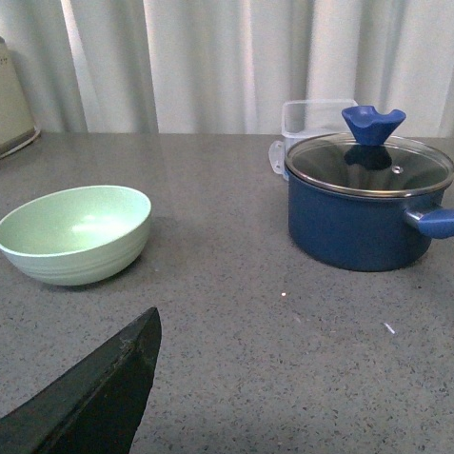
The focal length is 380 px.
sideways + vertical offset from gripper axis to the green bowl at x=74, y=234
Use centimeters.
left 22.9 centimeters; down 13.5 centimeters
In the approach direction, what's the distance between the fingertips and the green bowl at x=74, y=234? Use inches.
approx. 10.8 inches
